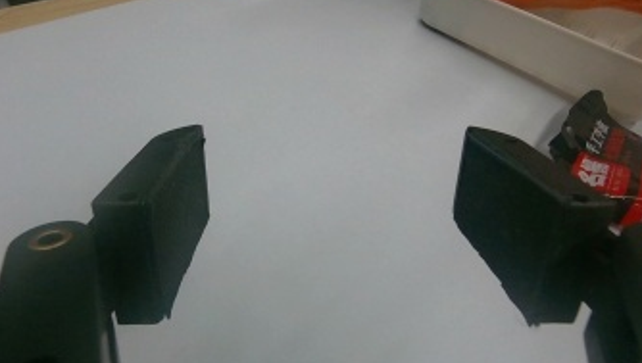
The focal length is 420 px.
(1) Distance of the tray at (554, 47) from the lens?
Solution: Its depth is about 0.33 m.
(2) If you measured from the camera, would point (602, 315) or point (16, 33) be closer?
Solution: Point (602, 315), by the look of it.
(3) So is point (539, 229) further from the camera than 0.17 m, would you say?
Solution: No
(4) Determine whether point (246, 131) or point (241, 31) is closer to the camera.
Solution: Looks like point (246, 131).
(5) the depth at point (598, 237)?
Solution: 0.07 m or so.
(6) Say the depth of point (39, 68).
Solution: Its depth is about 0.29 m.
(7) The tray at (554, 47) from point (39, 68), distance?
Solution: Estimated: 0.39 m.
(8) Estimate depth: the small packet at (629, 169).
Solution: Estimated at 0.28 m.
